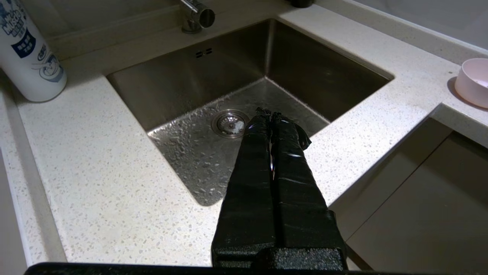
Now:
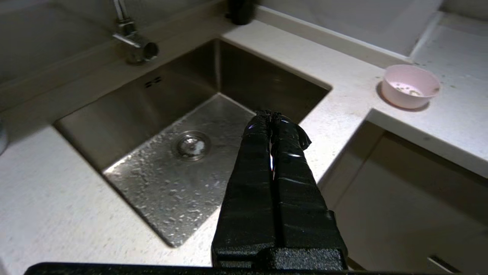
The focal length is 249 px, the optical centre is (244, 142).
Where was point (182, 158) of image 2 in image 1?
[220, 134]
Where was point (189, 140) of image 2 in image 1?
[229, 118]
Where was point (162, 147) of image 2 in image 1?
[202, 121]
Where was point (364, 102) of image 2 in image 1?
[432, 95]
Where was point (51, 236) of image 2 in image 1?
[90, 172]
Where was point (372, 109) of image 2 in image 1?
[440, 104]
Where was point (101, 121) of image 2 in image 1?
[150, 83]
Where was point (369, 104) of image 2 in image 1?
[437, 98]
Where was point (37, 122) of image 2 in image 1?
[92, 72]
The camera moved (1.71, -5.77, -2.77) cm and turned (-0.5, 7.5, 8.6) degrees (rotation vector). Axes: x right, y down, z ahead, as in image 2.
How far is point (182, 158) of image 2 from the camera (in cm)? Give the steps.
Match in image 1: (220, 134)
Lens distortion: small
With the camera's turn undone = (220, 134) rotated by (0.5, -7.5, -8.6) degrees = (185, 138)
Shift in y = 138 - 158 = -20 px
Pixels from centre = 138 - 142 = -4 px
Depth = (focal length * move down - pixels from centre * move ahead) / shift = (249 * (-5.77) - (-4) * (-2.77)) / (-20) = (-1436.73 - 11.08) / (-20) = -1447.81 / (-20) = 72.4 cm
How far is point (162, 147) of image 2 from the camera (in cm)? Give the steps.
Match in image 1: (202, 121)
Lens distortion: small
With the camera's turn undone = (202, 121) rotated by (0.5, -7.5, -8.6) degrees = (165, 127)
Shift in y = 127 - 147 = -20 px
Pixels from centre = 127 - 142 = -15 px
Depth = (focal length * move down - pixels from centre * move ahead) / shift = (249 * (-5.77) - (-15) * (-2.77)) / (-20) = (-1436.73 - 41.55) / (-20) = -1478.28 / (-20) = 73.9 cm
